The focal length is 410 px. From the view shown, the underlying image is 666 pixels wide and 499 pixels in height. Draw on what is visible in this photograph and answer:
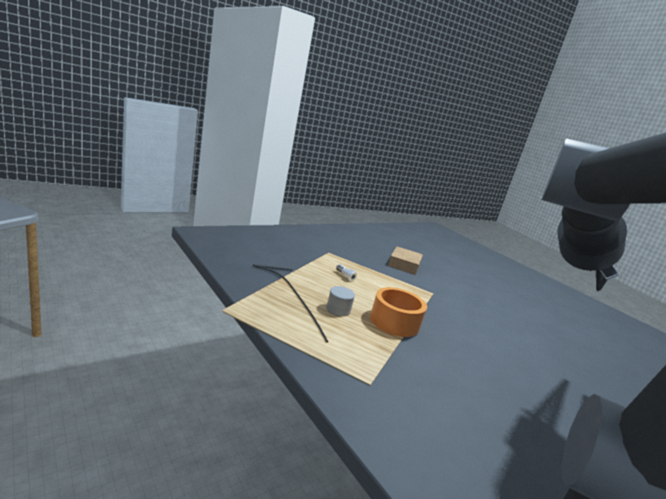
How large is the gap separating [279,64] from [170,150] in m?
1.332

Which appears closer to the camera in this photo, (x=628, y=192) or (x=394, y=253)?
(x=628, y=192)

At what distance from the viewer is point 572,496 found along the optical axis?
0.329 m

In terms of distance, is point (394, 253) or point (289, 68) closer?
point (394, 253)

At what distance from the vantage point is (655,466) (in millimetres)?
267

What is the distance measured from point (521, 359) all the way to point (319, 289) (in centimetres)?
39.5

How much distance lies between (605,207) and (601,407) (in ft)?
0.773

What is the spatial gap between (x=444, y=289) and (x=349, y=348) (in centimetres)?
39.4

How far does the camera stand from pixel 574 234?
0.530 metres

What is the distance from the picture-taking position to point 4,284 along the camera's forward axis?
1709mm

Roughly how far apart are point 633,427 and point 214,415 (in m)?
1.249

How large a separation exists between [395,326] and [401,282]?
24.2cm

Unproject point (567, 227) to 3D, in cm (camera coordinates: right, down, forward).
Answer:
(30.3, -2.8, 53.2)

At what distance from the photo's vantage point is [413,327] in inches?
28.42

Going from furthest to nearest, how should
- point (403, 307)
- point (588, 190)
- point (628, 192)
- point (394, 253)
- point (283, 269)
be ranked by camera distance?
point (394, 253)
point (283, 269)
point (403, 307)
point (588, 190)
point (628, 192)

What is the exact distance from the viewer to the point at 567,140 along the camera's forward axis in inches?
18.17

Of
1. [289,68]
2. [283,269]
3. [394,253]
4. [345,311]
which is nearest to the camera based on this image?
[345,311]

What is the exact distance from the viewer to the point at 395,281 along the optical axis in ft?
3.089

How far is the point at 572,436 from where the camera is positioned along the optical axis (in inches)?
13.51

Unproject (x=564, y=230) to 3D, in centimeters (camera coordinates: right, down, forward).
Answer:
(31.1, -2.5, 55.3)

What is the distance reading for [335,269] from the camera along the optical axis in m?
0.915

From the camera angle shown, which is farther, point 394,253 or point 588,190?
point 394,253

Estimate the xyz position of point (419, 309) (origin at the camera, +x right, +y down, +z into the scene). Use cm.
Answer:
(15.3, 10.6, 72.7)
